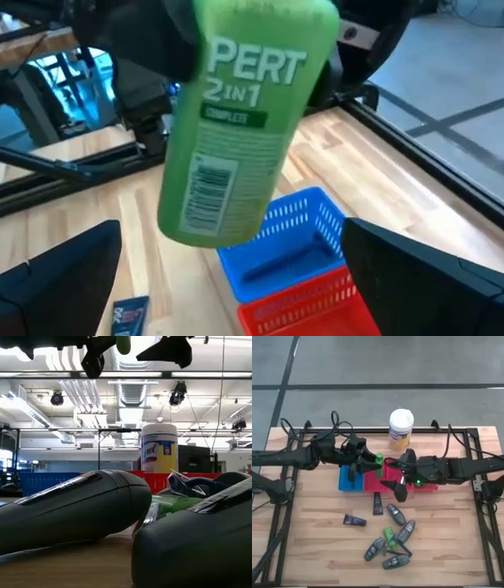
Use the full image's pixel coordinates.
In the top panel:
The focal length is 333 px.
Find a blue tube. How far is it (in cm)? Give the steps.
Position in the image: (125, 330)
Opposite edges: (111, 328), (142, 332)
Apparent span = sqrt((142 - 111)**2 + (332 - 328)**2) = 31 px
Physical span ~ 3.7 cm
Depth = focal length * physical span / apparent span = 333 * 3.7 / 31 = 39.7 cm
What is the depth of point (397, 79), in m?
2.363
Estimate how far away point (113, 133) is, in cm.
70.4
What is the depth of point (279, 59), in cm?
7.4
